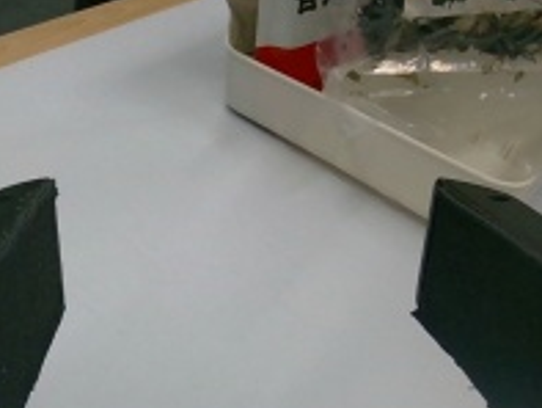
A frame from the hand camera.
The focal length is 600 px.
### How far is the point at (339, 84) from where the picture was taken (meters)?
The depth is 0.411 m.

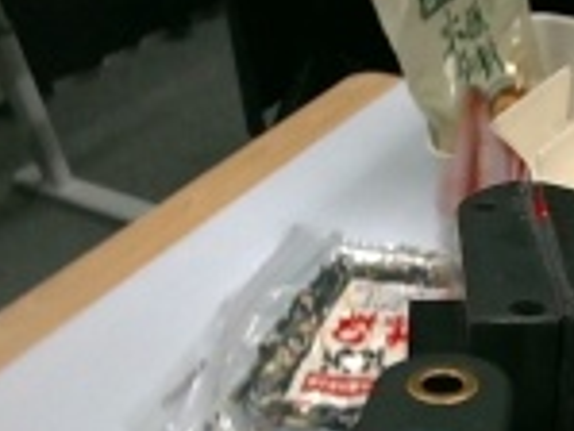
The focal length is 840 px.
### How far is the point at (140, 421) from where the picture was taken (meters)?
The depth is 0.446 m.

